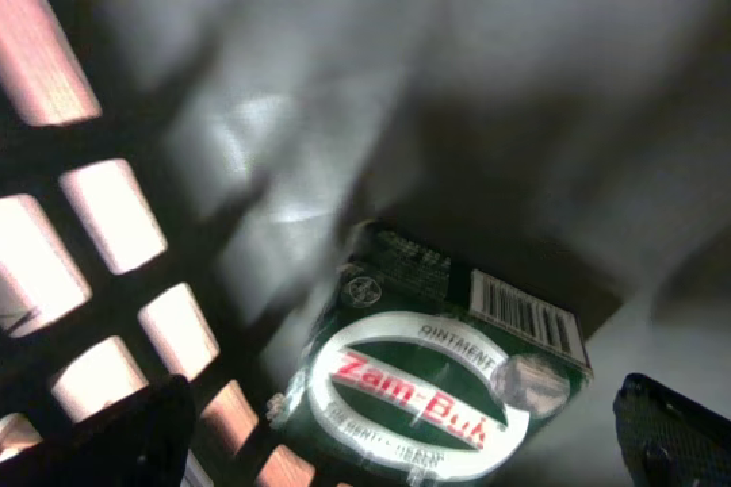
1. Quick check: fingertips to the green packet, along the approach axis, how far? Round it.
1 centimetre
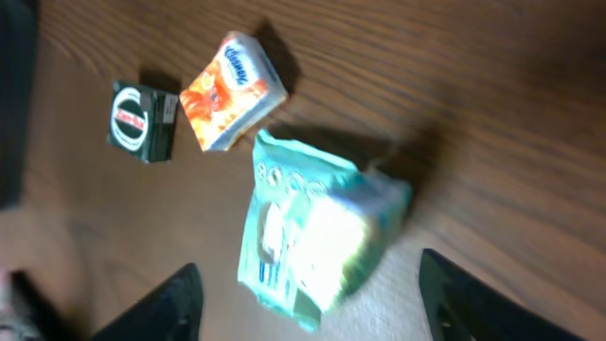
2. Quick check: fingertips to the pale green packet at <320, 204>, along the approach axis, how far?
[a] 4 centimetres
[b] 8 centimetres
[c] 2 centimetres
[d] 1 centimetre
a
